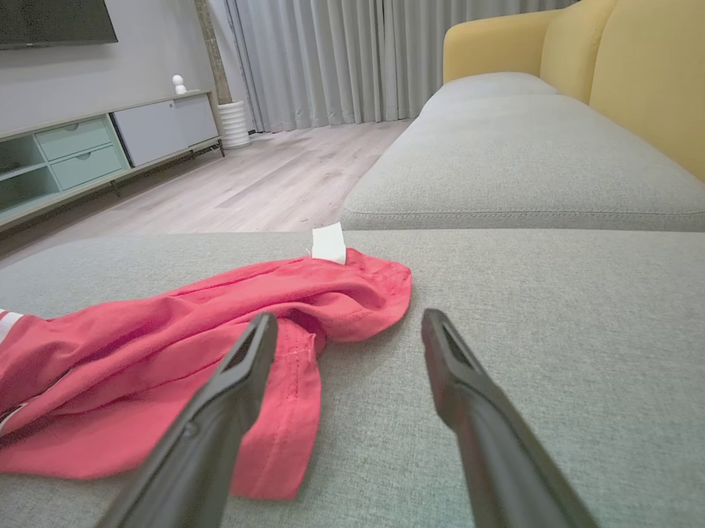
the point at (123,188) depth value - 2508 mm.
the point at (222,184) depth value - 2235 mm.
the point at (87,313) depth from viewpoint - 216 mm.
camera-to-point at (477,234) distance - 377 mm.
